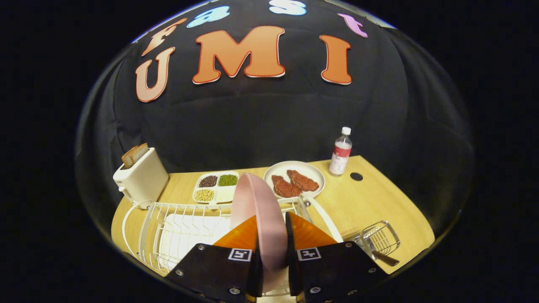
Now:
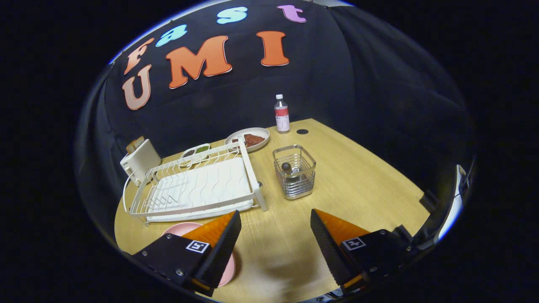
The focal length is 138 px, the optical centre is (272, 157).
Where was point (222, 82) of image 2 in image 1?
[267, 89]
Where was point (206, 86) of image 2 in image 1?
[245, 90]
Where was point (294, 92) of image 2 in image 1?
[350, 121]
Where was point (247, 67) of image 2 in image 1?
[303, 76]
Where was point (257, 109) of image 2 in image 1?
[305, 136]
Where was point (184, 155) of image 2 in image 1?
[201, 182]
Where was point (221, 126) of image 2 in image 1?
[254, 150]
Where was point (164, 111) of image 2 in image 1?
[180, 113]
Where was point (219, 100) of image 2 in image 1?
[259, 113]
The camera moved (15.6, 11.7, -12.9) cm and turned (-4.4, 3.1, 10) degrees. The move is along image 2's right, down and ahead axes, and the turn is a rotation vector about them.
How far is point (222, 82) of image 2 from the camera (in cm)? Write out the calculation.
Same point in image 1: (267, 89)
Lens distortion: too large to triangulate
Depth ~ 54.1 cm
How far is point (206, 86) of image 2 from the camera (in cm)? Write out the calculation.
Same point in image 1: (245, 90)
Lens distortion: too large to triangulate
Depth ~ 53.2 cm
